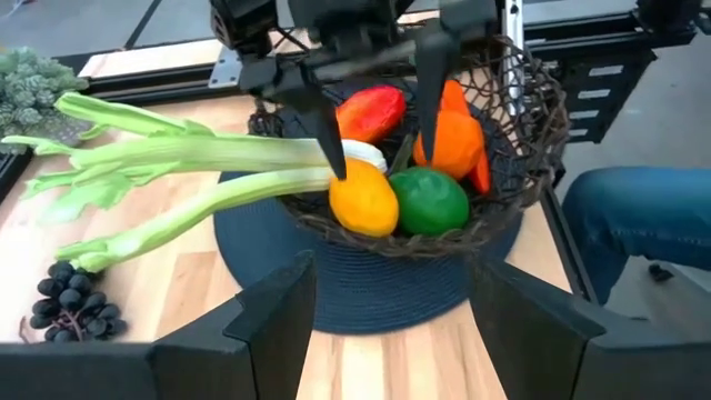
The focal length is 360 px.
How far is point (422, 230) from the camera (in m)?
0.342
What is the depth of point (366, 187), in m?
0.326
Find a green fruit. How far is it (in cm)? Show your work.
Pixel: (433, 200)
Edges: (400, 206), (464, 193)
Size in pixels = √((464 − 400)² + (206 − 193)²) = 65 px
True size ≈ 6.3 cm
Distance from the camera = focal length × true size / size in pixels = 360 × 6.3 / 65 = 34.9 cm
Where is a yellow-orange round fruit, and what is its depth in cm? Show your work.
Pixel: (361, 195)
Edges: (328, 189), (397, 206)
Size in pixels = √((397 − 328)² + (206 − 189)²) = 71 px
True size ≈ 6.5 cm
Distance from the camera = focal length × true size / size in pixels = 360 × 6.5 / 71 = 33.0 cm
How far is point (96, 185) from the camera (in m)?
0.243
